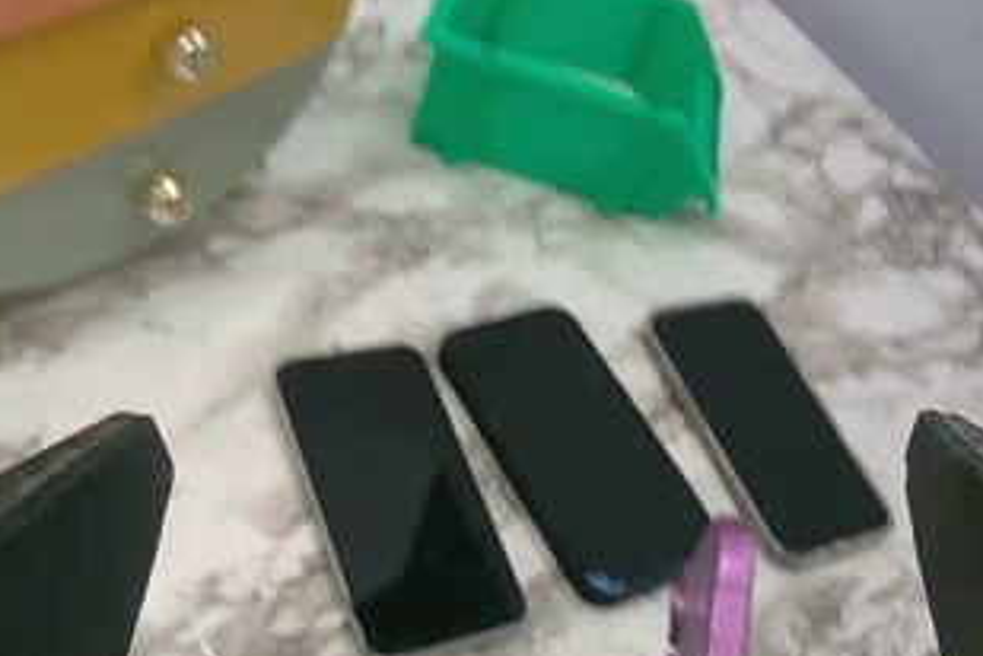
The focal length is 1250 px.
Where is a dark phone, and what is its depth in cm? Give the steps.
Location: (790, 469)
Edge pixels: (687, 307), (836, 544)
Size in pixels = sqrt((836 - 687)**2 + (544 - 307)**2) = 280 px
Actual size ~ 14.3 cm
Distance = focal length * actual size / size in pixels = 1250 * 14.3 / 280 = 63.8 cm
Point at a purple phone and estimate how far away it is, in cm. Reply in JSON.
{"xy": [714, 590], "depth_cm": 23.4}
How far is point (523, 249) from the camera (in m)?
0.654
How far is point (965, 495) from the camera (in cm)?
12.8
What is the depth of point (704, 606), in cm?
23.5
